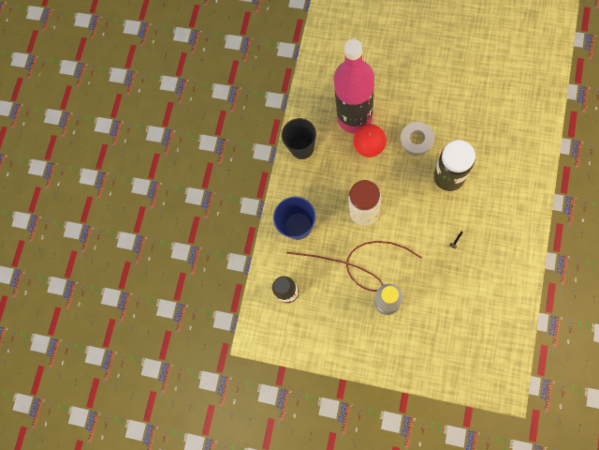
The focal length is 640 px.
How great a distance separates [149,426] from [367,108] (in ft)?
3.894

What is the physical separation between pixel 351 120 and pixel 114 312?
1075 mm

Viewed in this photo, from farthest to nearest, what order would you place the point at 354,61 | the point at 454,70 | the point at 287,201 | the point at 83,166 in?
the point at 83,166, the point at 454,70, the point at 287,201, the point at 354,61

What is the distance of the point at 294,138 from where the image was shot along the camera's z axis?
135.8cm

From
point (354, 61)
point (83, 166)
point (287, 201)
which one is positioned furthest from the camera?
point (83, 166)

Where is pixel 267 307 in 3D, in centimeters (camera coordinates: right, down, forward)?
(-6.6, 16.8, 129.6)

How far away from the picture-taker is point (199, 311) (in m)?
1.953

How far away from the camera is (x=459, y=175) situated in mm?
1209

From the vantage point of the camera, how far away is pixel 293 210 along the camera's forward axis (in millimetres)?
1316

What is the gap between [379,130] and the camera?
1301 millimetres

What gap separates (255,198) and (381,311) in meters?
0.877

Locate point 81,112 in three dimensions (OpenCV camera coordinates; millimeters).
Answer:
(-731, -376, 2145)

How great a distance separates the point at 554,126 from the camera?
1327 millimetres

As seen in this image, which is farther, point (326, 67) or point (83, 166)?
point (83, 166)

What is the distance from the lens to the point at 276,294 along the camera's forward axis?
122.3 cm

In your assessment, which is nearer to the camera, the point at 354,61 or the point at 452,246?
the point at 354,61

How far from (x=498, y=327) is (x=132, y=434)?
116.8 cm

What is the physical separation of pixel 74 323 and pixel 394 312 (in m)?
1.156

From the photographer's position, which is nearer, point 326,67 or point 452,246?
point 452,246

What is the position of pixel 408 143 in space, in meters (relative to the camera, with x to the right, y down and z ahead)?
(0.227, -0.168, 1.328)

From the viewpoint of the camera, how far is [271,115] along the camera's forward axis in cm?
207.9

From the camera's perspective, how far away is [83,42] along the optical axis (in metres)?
2.207

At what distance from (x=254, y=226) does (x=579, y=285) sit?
3.231ft
